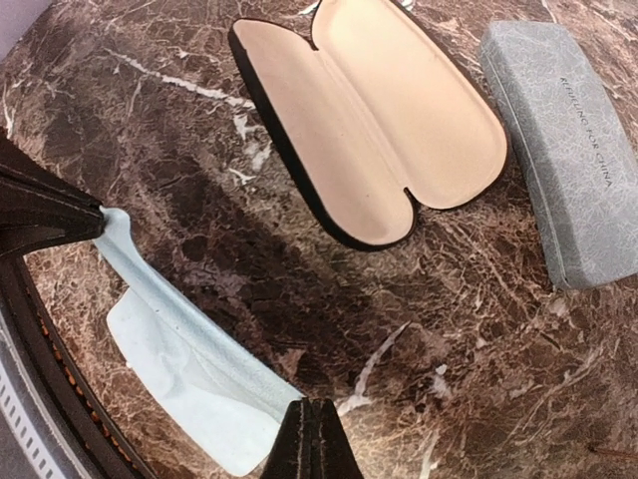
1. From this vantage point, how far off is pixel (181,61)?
0.229 meters
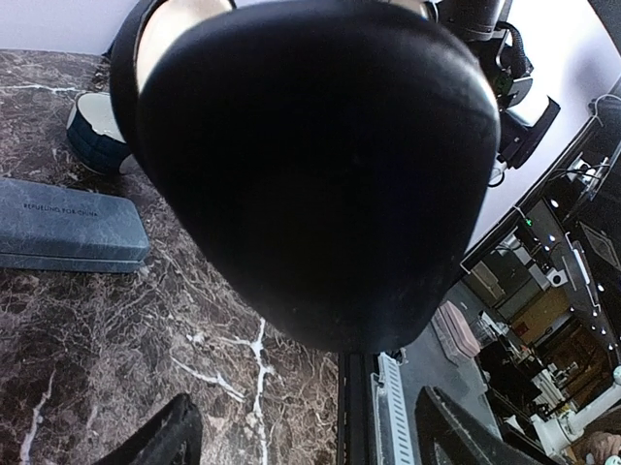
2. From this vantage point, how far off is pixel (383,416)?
0.360 meters
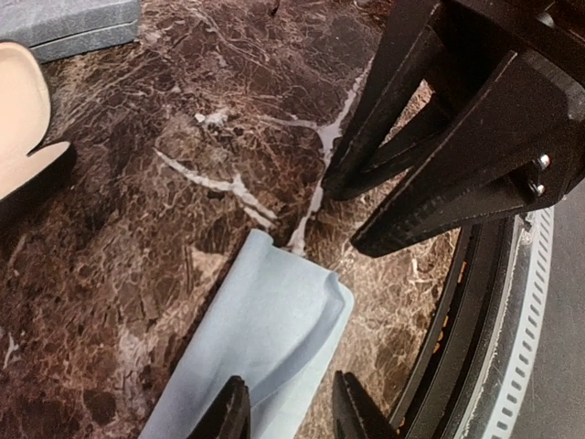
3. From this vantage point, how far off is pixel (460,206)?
0.094 meters
